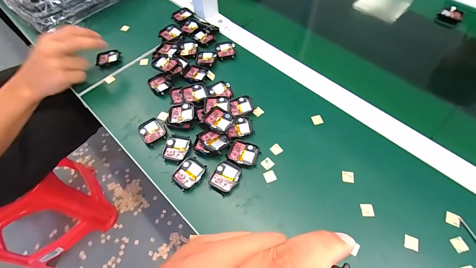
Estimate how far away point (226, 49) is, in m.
0.494
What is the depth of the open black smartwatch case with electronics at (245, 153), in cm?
37.7
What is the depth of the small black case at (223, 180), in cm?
36.0
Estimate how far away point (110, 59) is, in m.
0.490
